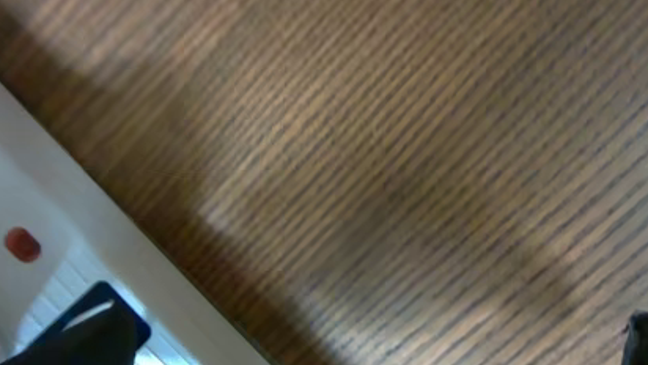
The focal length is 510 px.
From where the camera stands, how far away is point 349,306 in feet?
0.388

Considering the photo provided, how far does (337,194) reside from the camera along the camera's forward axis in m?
0.115

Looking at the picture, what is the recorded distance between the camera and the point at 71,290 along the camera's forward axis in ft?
0.356

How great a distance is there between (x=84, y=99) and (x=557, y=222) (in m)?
0.111

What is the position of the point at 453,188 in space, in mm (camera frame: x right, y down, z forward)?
(28, 1, 109)

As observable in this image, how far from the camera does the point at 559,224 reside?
10.5 centimetres

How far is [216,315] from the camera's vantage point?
0.121 metres

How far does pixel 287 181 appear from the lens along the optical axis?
117 mm

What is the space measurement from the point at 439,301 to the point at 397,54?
55 millimetres

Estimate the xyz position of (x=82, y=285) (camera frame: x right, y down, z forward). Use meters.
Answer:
(-0.048, 0.020, 0.109)

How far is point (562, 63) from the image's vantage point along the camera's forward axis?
0.327 feet

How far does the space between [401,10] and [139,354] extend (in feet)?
0.291

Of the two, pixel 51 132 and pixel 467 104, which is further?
pixel 51 132

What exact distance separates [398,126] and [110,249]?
66 millimetres

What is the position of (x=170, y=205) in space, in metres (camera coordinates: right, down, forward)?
(-0.035, 0.005, 0.124)

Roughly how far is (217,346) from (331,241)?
0.032 m

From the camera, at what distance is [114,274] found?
110 mm

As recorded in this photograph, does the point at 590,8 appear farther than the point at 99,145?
No

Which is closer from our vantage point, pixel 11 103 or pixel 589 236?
pixel 589 236

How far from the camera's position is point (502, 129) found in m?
0.104
